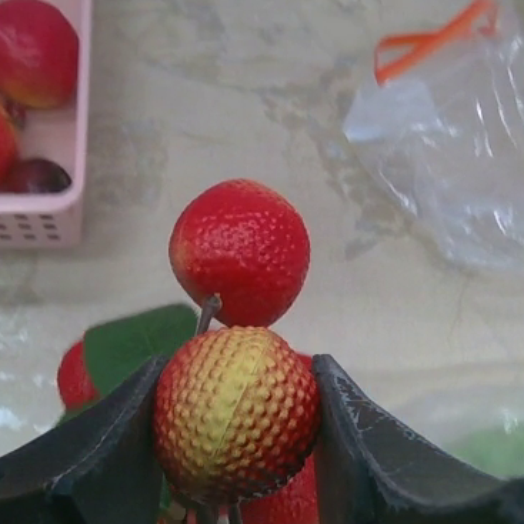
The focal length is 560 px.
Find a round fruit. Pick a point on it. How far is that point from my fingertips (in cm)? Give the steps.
Where the fingertips would meet: at (242, 366), depth: about 14.8 cm
Round fruit: at (239, 239), depth: about 16.2 cm
Forward = object depth - fingertip depth = 16.2 - 14.8 = 1.4 cm
Right of the fingertips: about -0.2 cm
Down from the fingertips: about -3.5 cm
Distance = sqrt(forward^2 + right^2 + down^2) = sqrt(1.4^2 + (-0.2)^2 + (-3.5)^2) = 3.8 cm
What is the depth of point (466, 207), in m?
0.399
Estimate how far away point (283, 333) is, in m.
0.394
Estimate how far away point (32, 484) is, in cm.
6.8
